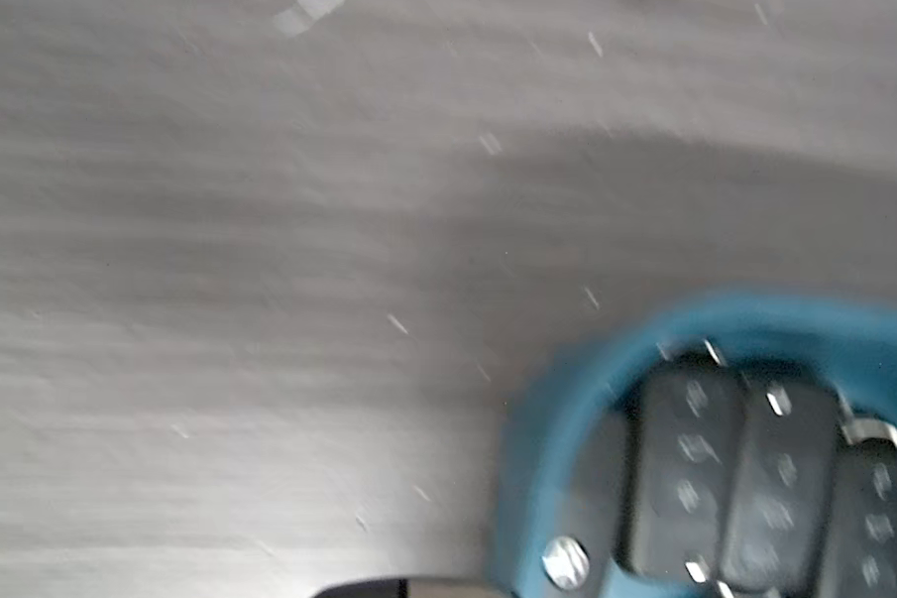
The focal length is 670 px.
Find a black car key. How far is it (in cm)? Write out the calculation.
Location: (688, 428)
Opposite edges: (674, 581), (695, 361)
Span in the image = √((695 - 674)² + (581 - 361)²) = 221 px
Physical span ≈ 5.9 cm
Depth = focal length · physical span / span in the image = 670 · 5.9 / 221 = 17.9 cm
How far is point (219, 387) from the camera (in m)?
0.190
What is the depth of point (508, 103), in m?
0.195
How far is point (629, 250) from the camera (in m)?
0.206
